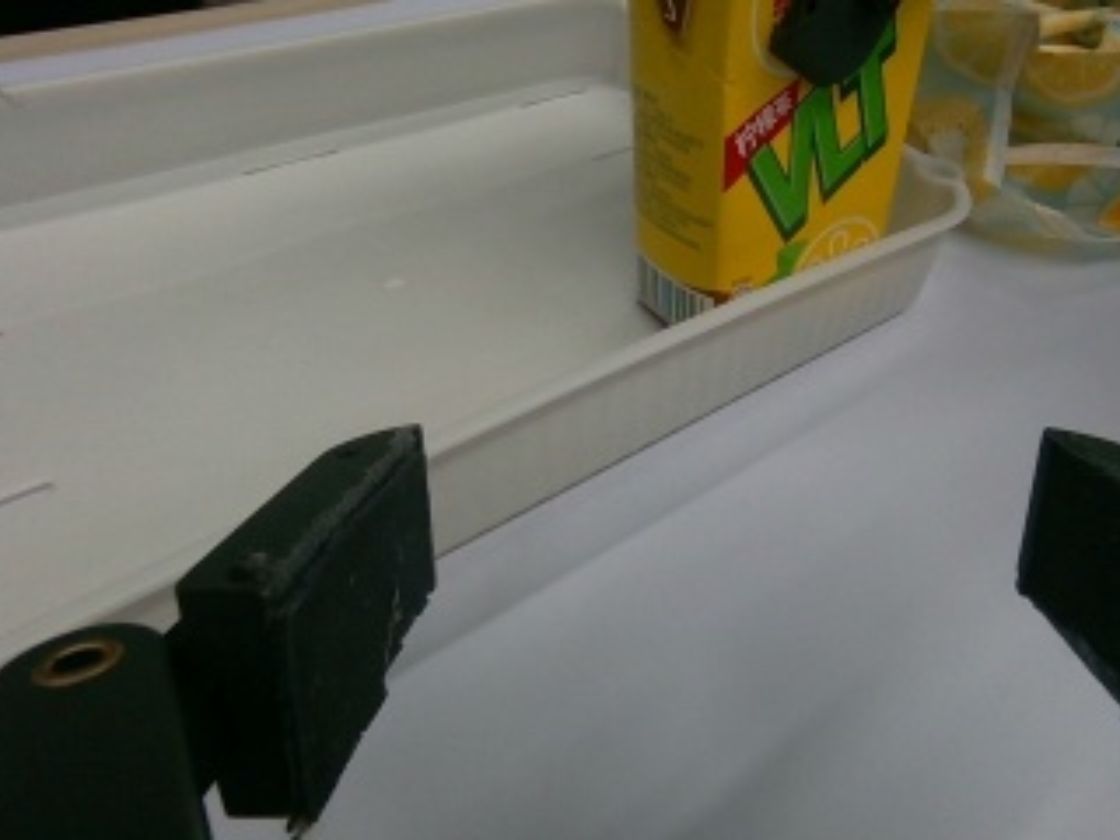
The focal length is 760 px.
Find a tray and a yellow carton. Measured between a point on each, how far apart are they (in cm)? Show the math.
Tray: at (278, 253), depth ≈ 24.7 cm
Yellow carton: at (768, 152), depth ≈ 18.8 cm
Offset in the image plane ≈ 15.2 cm
Depth offset = 24.7 − 18.8 = 5.9 cm
Total distance = √(offset in the image plane² + depth offset²) = √(15.2² + 5.9²) = 16.3 cm
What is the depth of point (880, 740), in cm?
15.8
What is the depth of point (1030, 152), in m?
0.277
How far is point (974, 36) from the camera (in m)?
0.264
